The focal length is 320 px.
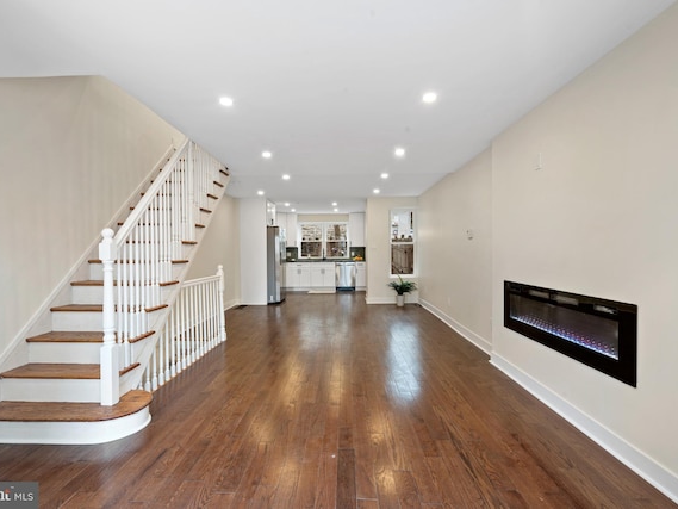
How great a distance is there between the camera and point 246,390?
109 inches

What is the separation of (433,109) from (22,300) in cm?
357

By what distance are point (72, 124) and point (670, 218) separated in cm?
436

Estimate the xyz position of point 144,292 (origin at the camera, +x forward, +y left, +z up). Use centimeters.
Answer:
(257, 159, -31)

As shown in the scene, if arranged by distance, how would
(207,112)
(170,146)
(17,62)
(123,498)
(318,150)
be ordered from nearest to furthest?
(123,498) → (17,62) → (207,112) → (318,150) → (170,146)

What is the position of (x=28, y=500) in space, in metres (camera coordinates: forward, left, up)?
(1.56, 1.55, -1.22)

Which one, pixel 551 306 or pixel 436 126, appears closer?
pixel 551 306

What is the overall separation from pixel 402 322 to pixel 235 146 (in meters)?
3.79

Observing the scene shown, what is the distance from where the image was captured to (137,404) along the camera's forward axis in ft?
7.16

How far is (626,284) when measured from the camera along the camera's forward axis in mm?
1826

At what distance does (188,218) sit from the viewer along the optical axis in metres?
3.51

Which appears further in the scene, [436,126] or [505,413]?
[436,126]

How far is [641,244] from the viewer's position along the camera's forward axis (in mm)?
1732

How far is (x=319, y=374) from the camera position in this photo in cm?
312

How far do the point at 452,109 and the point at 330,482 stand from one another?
281cm

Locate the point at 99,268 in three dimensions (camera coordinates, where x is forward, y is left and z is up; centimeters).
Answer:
(308, 235, -14)

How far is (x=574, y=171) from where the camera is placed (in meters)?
2.21

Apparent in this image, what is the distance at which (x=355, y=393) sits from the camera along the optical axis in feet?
8.84

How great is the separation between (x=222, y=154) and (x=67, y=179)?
5.17ft

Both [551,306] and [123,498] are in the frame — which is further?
[551,306]

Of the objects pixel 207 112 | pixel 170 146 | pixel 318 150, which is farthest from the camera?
pixel 170 146

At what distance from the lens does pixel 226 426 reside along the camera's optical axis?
221 centimetres

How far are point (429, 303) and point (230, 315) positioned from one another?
3.99 metres
